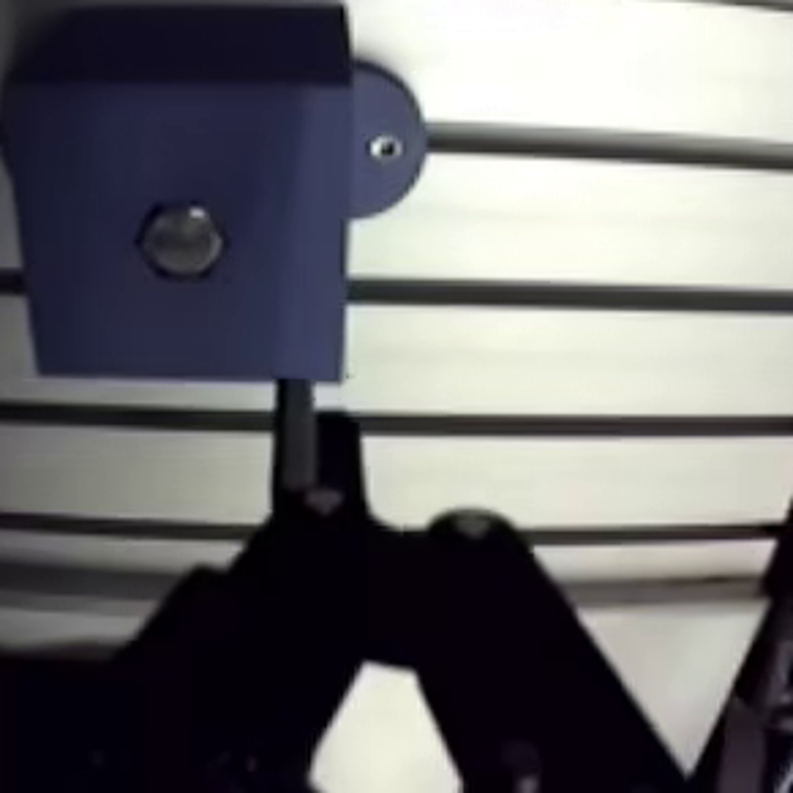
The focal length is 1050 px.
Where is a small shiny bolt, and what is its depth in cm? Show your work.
Location: (178, 238)
Edge pixels: (140, 242), (224, 242)
Span in the image = 224 - 140 = 84 px
Actual span ≈ 1.9 cm
Distance from the camera = focal length · actual span / span in the image = 1050 · 1.9 / 84 = 23.8 cm
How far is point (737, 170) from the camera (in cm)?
29.3
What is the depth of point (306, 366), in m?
0.245
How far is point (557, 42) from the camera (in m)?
0.275
